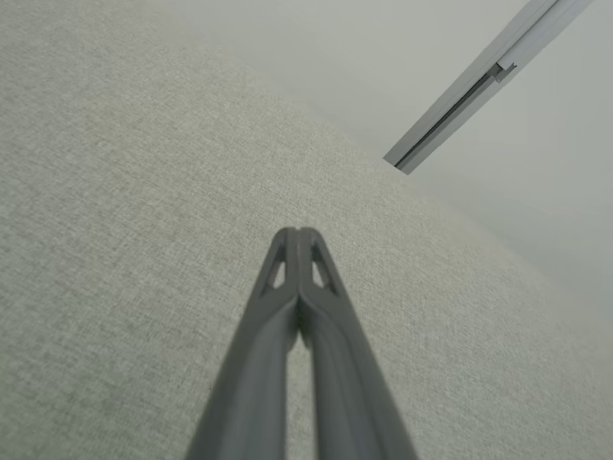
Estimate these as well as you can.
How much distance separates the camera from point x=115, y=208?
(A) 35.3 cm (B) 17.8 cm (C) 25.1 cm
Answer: (B)
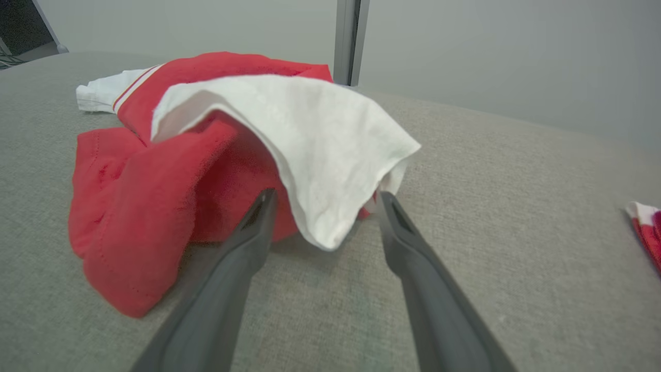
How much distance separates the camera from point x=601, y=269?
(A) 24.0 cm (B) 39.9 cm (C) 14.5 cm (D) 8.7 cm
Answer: (C)
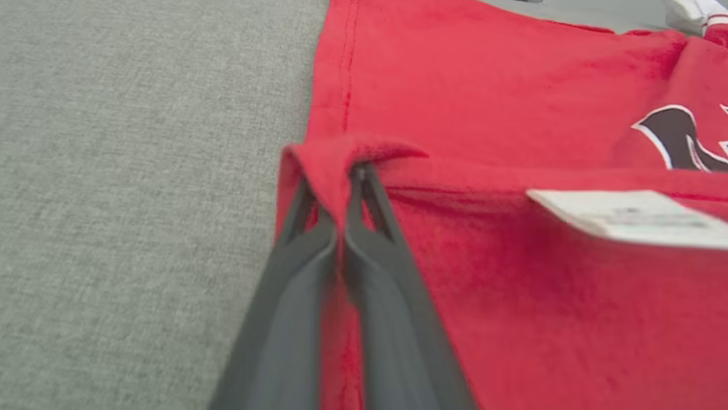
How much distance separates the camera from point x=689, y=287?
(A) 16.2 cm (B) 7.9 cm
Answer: (A)
